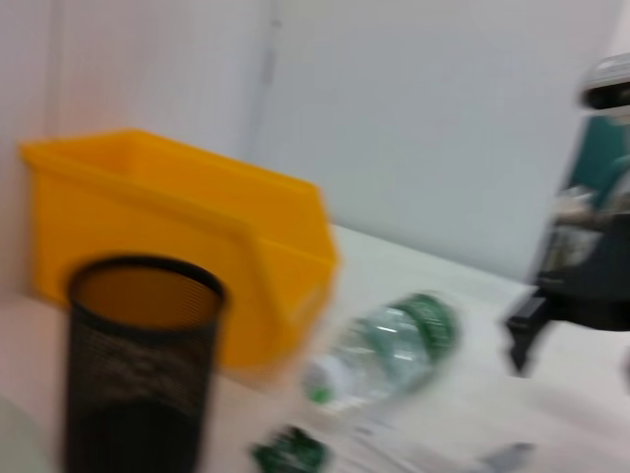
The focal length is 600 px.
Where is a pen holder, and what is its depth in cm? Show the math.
Position in the image: (141, 370)
Opposite edges: (67, 363), (213, 368)
Size in the image = √((213 - 67)² + (368 - 363)²) = 146 px
True size ≈ 7.0 cm
Depth = focal length × true size / size in the image = 600 × 7.0 / 146 = 28.8 cm
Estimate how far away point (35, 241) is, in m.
0.462
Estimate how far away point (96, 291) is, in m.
0.327
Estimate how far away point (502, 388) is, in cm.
50.0
